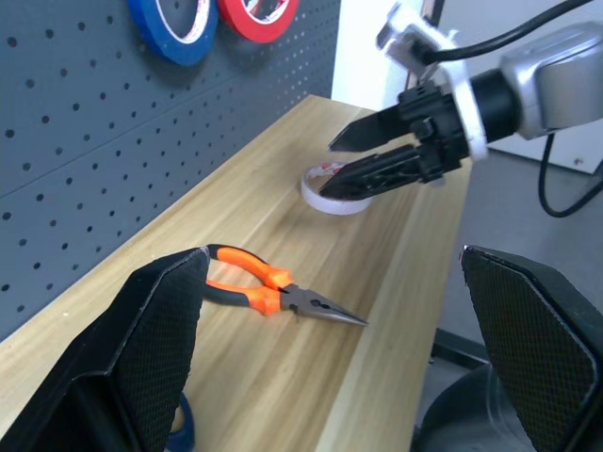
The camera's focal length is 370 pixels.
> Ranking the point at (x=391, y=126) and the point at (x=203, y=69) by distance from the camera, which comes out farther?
point at (x=203, y=69)
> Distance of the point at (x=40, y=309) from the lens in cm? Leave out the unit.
29.7
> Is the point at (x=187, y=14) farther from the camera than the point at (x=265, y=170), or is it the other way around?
point at (x=265, y=170)
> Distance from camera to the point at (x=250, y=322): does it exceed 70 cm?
No.
